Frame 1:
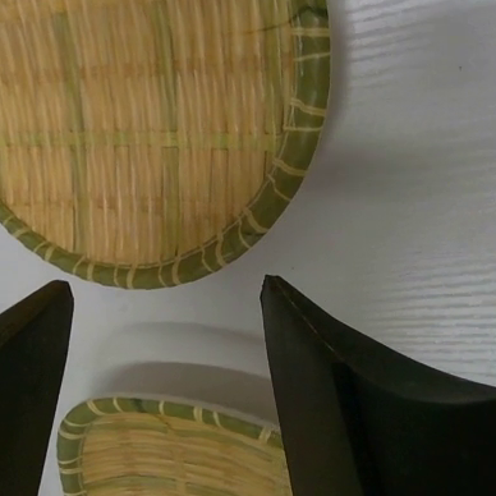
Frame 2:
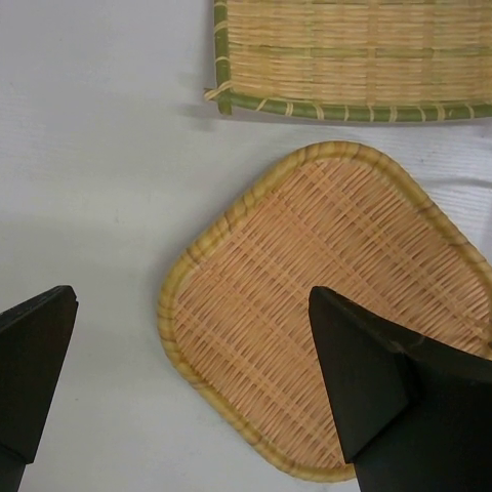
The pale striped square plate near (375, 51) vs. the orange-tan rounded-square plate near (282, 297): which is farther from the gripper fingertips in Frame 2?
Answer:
the pale striped square plate
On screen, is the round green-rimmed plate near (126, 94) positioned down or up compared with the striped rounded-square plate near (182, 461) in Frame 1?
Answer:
up
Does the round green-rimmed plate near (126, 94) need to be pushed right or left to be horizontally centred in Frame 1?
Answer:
right
